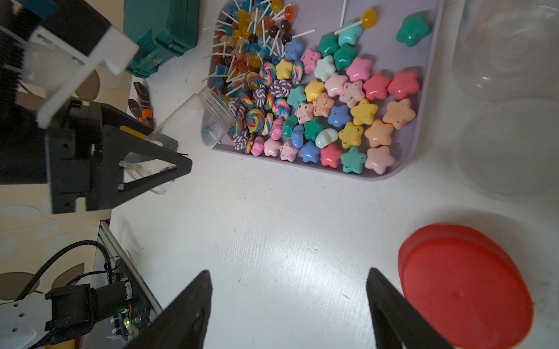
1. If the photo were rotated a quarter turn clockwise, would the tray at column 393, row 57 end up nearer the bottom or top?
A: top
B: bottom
B
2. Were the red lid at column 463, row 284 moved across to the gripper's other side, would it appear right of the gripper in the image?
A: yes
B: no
B
